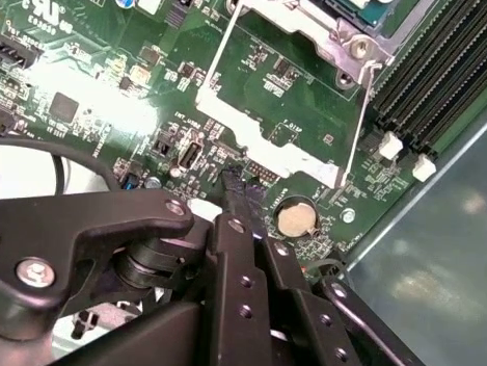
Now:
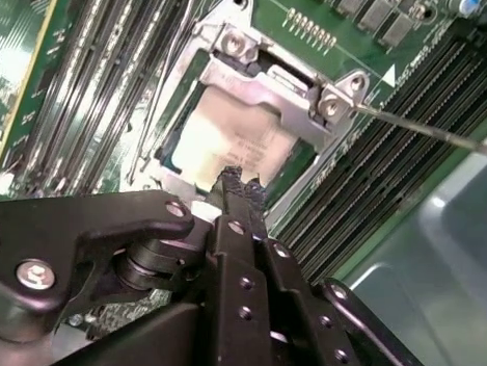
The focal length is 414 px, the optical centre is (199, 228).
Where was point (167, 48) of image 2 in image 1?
out of view
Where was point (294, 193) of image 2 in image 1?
out of view
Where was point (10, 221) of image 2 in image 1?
on the gripper
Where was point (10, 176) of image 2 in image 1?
out of view
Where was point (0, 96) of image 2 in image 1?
out of view
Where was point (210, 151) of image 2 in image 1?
out of view
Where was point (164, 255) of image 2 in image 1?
moved
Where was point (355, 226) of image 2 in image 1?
out of view
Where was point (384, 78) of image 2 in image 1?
out of view
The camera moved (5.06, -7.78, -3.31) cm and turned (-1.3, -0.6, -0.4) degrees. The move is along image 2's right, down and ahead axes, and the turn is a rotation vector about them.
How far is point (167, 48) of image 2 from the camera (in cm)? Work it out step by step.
Match in image 1: out of view, so can't triangulate
Depth ≈ 15.5 cm
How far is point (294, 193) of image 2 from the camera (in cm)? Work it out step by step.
Match in image 1: out of view, so can't triangulate
Depth ≈ 18.9 cm
